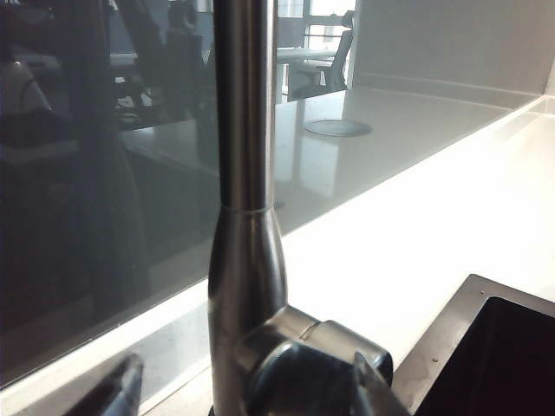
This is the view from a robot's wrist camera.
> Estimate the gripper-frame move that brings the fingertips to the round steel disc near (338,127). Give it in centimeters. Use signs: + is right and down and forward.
(5.7, 3.3, 29.6)
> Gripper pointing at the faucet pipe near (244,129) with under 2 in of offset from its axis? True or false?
True.
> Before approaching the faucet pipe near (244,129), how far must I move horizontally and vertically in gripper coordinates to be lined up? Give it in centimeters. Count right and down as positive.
(-0.8, -3.1)
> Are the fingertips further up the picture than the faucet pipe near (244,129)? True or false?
False.
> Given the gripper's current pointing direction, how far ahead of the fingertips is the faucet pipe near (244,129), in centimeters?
8.8
